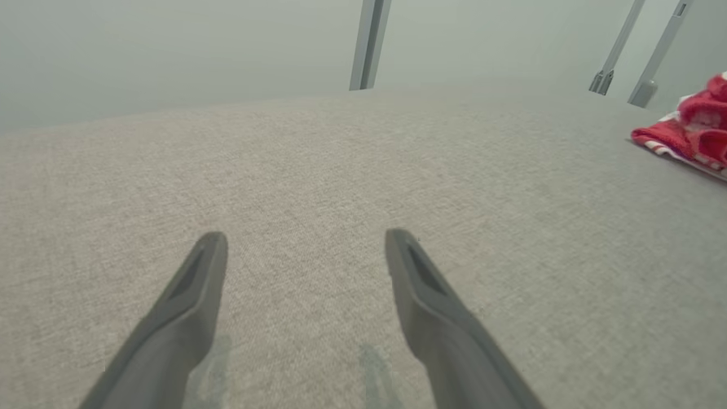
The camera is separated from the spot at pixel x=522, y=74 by 113.6 centimeters.
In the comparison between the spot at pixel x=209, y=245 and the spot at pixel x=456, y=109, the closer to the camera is the spot at pixel x=209, y=245.
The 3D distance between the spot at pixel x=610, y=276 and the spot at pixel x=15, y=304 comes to 23.4 centimeters.
